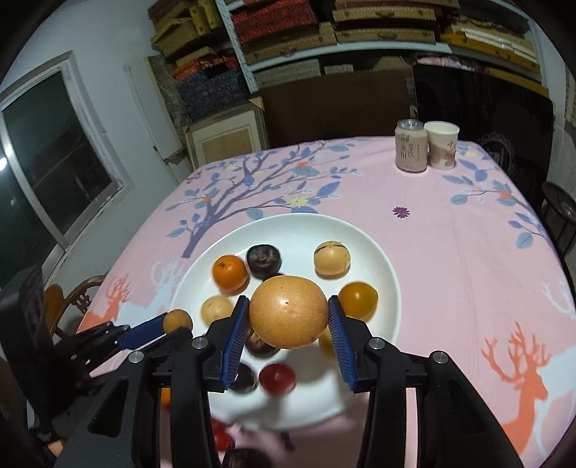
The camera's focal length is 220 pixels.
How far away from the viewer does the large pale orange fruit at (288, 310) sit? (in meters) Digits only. 0.105
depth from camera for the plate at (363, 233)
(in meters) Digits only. 0.244
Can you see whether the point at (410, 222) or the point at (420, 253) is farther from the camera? point at (410, 222)
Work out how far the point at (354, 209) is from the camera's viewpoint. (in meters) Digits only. 0.331
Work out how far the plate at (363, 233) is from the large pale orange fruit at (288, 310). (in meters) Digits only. 0.169
